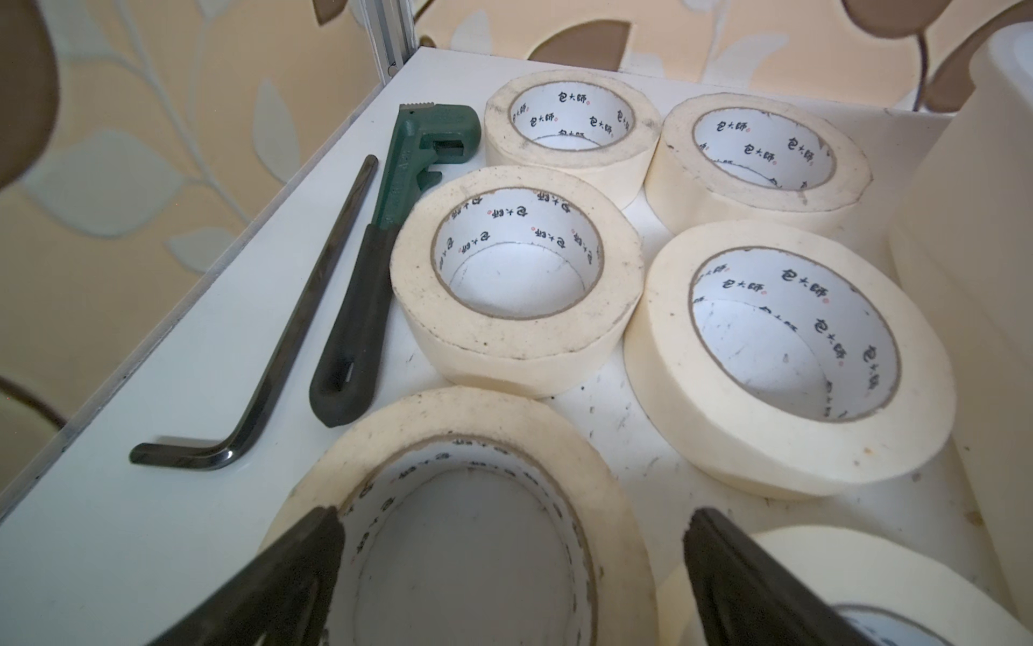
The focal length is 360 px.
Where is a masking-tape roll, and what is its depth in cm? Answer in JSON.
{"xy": [518, 265], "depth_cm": 21.3}
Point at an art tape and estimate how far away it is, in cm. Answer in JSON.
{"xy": [446, 429], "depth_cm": 12.5}
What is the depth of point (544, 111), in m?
0.267
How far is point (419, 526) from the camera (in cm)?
14.0
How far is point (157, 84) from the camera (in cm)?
21.3
